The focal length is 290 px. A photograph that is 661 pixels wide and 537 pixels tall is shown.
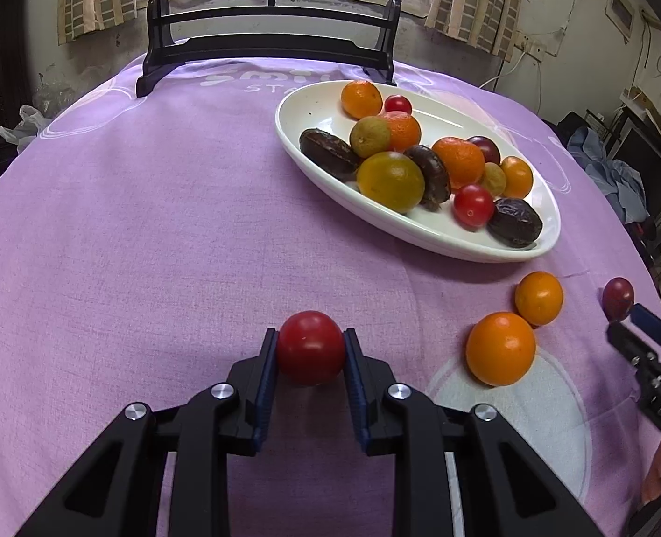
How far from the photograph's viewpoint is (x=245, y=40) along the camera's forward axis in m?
0.305

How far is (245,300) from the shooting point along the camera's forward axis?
0.135 meters

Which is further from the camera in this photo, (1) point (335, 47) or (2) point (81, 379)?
(1) point (335, 47)

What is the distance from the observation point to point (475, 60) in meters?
0.788

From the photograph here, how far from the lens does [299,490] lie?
0.294 feet

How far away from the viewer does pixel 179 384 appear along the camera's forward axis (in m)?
0.105

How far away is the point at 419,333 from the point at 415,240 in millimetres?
48

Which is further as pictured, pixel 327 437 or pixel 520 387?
pixel 520 387

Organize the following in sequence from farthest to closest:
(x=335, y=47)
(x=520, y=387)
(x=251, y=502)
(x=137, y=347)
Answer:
(x=335, y=47), (x=520, y=387), (x=137, y=347), (x=251, y=502)

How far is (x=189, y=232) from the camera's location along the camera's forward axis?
153mm

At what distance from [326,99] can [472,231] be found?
0.613ft

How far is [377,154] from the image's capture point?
6.28 inches

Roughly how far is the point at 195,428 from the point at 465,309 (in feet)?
0.488

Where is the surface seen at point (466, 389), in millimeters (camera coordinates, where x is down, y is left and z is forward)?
(62, -71, 126)

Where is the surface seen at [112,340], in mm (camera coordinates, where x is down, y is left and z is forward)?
(36, 105, 107)

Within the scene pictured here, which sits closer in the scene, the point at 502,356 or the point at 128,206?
the point at 502,356

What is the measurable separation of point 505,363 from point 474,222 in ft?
0.327

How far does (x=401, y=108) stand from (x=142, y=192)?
0.839ft

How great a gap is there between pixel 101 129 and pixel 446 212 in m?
0.338

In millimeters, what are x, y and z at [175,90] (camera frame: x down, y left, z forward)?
(-227, 192, 273)

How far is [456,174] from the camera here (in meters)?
0.192

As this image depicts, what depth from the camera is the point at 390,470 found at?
100 mm

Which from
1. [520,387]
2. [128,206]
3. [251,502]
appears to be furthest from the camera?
[128,206]
